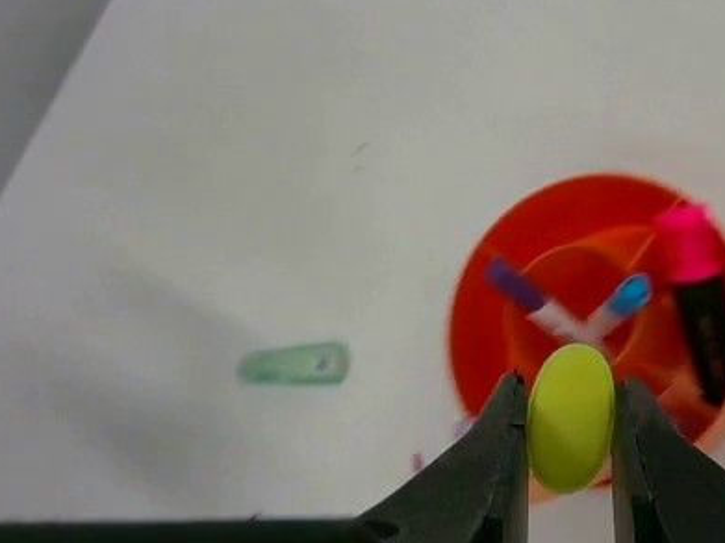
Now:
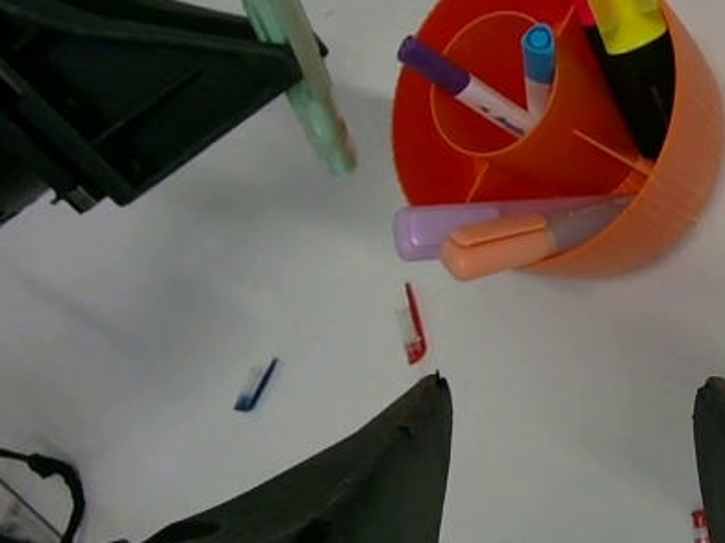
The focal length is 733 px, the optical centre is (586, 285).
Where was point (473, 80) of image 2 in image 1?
[549, 300]
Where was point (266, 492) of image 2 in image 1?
on the gripper
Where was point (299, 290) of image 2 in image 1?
[293, 443]
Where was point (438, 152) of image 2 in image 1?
[483, 345]
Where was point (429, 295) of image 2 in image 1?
hidden
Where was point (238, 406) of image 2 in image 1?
out of view
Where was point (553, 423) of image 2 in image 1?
out of view
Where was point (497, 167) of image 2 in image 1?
hidden
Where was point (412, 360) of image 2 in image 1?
hidden
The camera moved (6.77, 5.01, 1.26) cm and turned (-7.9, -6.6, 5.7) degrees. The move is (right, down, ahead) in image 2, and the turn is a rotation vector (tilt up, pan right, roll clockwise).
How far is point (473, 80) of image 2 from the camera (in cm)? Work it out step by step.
In image 1: (549, 300)
Lens distortion: small
With the camera's turn undone = (549, 300) rotated by (7.9, 6.6, -5.7) degrees = (630, 198)
Disparity in x = 630 - 473 = 157 px
Pixels from centre = 630 - 586 = 44 px
Depth = (focal length × move right - pixels from centre × move ahead) / disparity = (733 × 6.77 - 44 × 1.26) / 157 = (4962.41 - 55.44) / 157 = 4906.97 / 157 = 31.3 cm
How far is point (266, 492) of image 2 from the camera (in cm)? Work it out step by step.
In image 1: it moves with the camera, so can't triangulate
Estimated depth ≈ 8.8 cm
